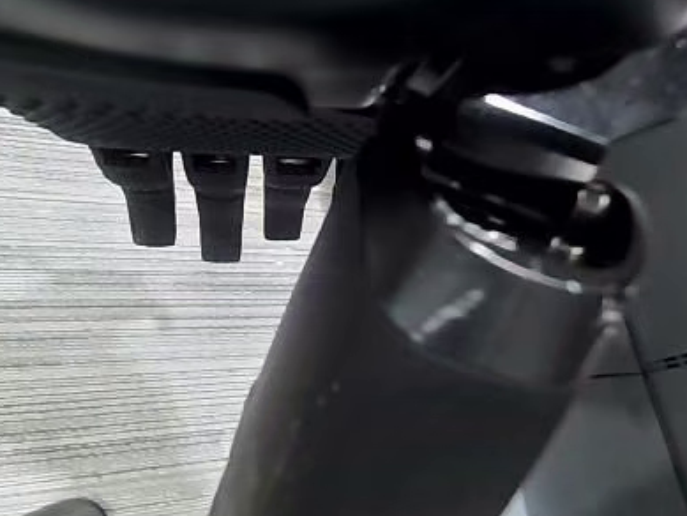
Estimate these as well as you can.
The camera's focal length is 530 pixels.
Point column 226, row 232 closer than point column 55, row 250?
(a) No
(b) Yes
b
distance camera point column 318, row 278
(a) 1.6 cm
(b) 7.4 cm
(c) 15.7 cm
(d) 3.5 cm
b
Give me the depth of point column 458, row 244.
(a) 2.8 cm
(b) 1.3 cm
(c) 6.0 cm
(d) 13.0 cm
c
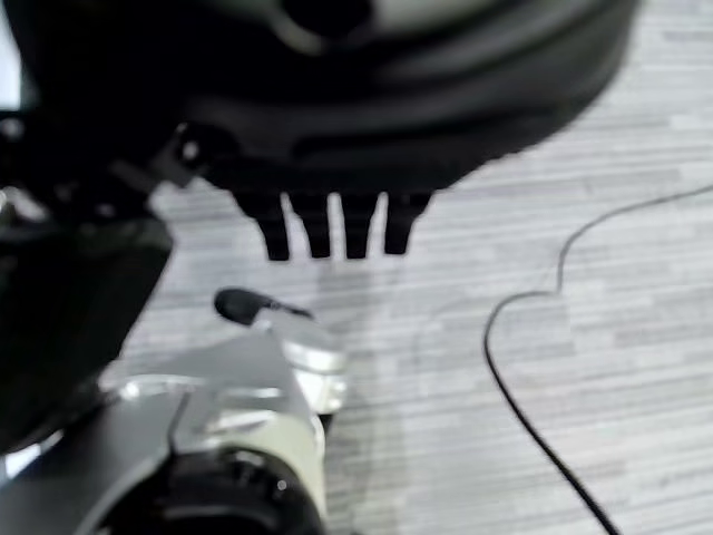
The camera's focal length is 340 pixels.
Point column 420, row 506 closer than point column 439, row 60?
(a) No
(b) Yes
a
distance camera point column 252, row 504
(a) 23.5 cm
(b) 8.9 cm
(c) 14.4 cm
b
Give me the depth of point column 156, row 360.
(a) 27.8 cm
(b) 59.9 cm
b
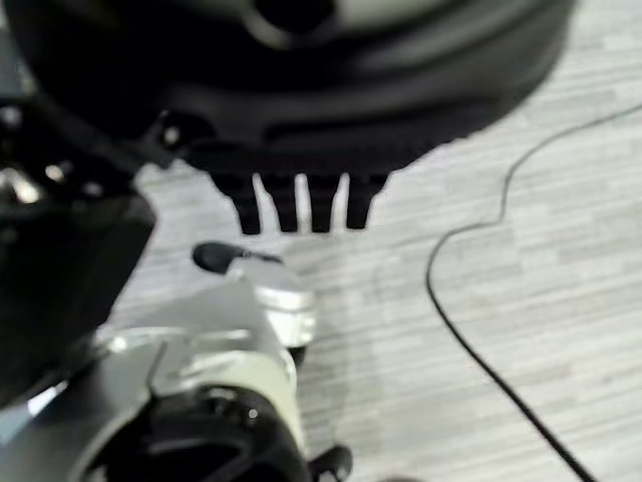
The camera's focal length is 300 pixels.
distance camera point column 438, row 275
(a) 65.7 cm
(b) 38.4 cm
a
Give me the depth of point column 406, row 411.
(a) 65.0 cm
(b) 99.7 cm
a
